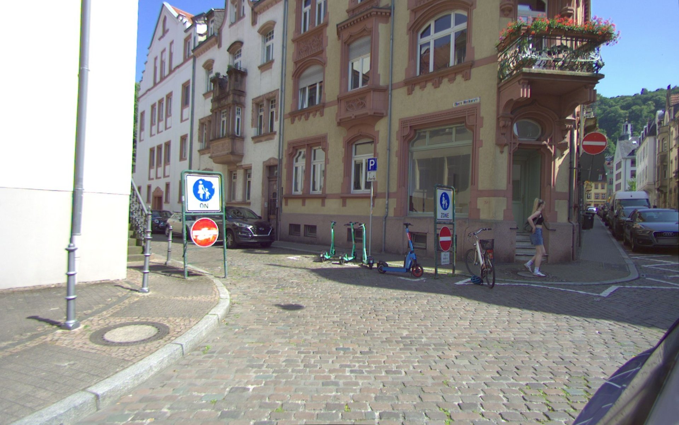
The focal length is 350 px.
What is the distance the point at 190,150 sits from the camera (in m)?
24.2

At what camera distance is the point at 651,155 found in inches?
2183

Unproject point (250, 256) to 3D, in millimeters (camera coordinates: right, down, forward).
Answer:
(-2788, 1508, 11563)

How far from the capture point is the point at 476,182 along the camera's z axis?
1020 centimetres

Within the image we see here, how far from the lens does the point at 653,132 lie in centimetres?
5500

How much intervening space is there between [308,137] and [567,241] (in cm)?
1033

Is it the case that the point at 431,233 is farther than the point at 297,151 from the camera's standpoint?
No

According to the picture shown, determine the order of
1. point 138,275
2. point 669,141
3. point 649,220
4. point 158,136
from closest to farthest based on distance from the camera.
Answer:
point 138,275
point 649,220
point 158,136
point 669,141

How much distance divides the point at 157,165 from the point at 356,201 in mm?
23601

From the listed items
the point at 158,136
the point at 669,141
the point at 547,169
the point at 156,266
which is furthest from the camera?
the point at 669,141

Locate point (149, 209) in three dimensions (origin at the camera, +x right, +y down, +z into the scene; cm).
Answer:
(-489, 2, 925)

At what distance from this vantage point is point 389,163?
1235 cm

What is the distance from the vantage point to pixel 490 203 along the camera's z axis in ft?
32.5

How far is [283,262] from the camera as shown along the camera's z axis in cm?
1011

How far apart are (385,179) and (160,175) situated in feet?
76.2

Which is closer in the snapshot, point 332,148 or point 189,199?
point 189,199

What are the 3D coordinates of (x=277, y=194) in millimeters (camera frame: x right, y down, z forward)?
(-2736, -620, 16797)

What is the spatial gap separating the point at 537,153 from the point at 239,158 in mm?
14416

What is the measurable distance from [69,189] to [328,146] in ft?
32.5

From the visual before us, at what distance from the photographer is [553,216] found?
9918mm

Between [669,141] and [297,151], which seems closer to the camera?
[297,151]

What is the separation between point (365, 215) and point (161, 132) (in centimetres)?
2327

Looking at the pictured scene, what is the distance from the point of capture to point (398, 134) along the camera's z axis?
12.1m
